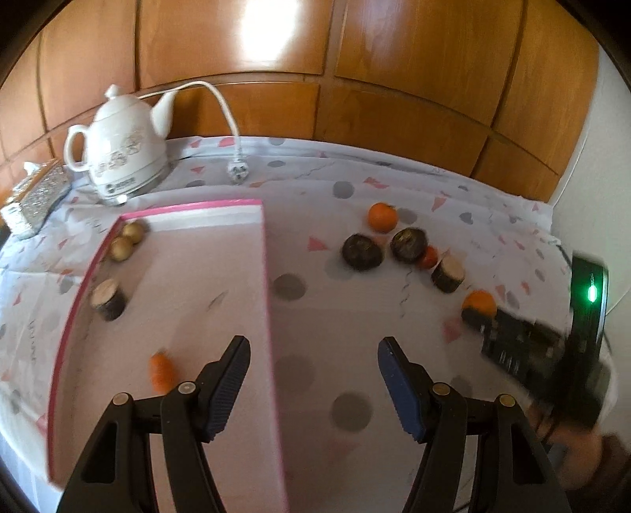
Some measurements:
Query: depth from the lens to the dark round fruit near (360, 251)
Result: 237mm.
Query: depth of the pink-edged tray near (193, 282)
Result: 204mm.
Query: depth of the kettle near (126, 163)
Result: 250mm.
